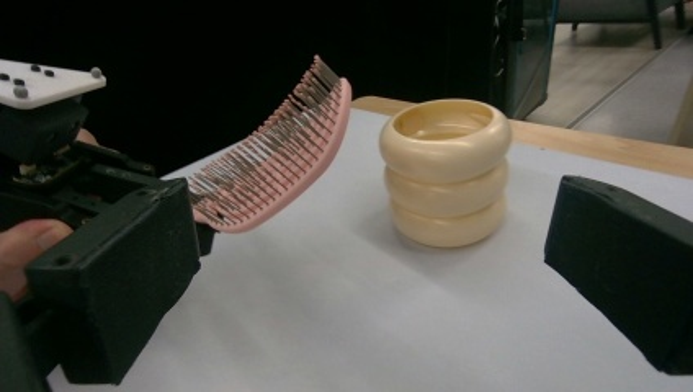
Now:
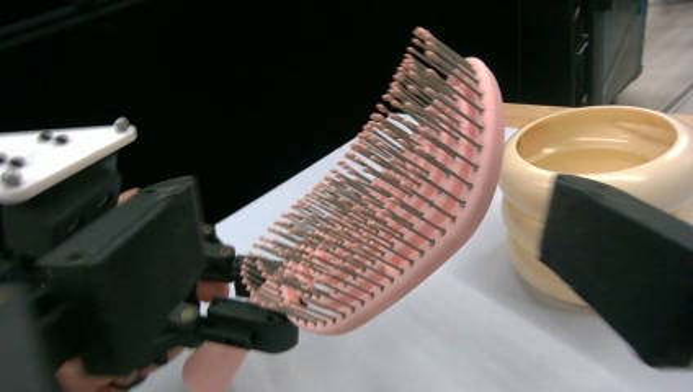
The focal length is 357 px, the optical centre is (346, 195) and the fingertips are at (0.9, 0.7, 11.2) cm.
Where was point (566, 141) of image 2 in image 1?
[435, 125]
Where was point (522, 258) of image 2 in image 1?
[397, 213]
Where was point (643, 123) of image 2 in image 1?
[481, 112]
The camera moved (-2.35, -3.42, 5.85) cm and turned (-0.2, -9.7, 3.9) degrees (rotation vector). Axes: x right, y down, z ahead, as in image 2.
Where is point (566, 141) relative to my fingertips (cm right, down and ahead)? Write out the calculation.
Same point in image 1: (435, 125)
Lens distortion: small
Corrected for the turn = (435, 125) rotated by (0.2, 9.7, -3.9) degrees = (497, 111)
Parallax in x = 497 - 566 = -69 px
Pixels from centre = 497 - 346 = 151 px
Depth = (focal length * move right - pixels from centre * move ahead) / parallax = (357 * (-2.35) - 151 * 5.85) / (-69) = (-838.95 - 883.35) / (-69) = -1722.3 / (-69) = 25.0 cm
Right of the camera: about 15.6 cm
Down from the camera: about -3.8 cm
Offset = (right, down, depth) - fingertips = (15.6, -3.8, 25.0) - (0.9, 0.7, 11.2) = (14.7, -4.5, 13.8) cm
If I closed now, would that point be between the fingertips? no
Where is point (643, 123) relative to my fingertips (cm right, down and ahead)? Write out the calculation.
Same point in image 1: (481, 112)
Lens distortion: small
Corrected for the turn = (481, 112) rotated by (0.2, 9.7, -3.9) degrees = (549, 92)
Parallax in x = 549 - 643 = -94 px
Pixels from centre = 549 - 346 = 203 px
Depth = (focal length * move right - pixels from centre * move ahead) / parallax = (357 * (-2.35) - 203 * 5.85) / (-94) = (-838.95 - 1187.55) / (-94) = -2026.5 / (-94) = 21.6 cm
Right of the camera: about 18.2 cm
Down from the camera: about -4.4 cm
Offset = (right, down, depth) - fingertips = (18.2, -4.4, 21.6) - (0.9, 0.7, 11.2) = (17.3, -5.1, 10.4) cm
If I closed now, would that point be between the fingertips? no
